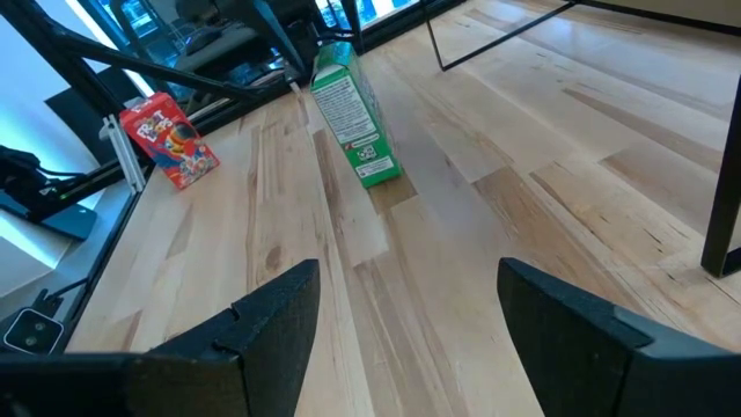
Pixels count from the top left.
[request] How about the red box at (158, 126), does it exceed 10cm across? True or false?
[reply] false
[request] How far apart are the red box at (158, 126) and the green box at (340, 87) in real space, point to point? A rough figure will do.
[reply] 35cm
